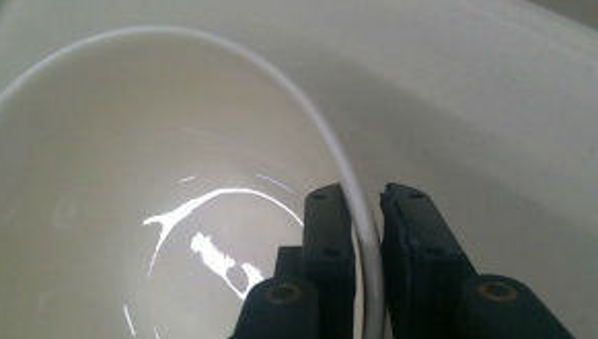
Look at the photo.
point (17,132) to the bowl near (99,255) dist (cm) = 5.0
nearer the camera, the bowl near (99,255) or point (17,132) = point (17,132)
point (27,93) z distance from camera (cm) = 12.7
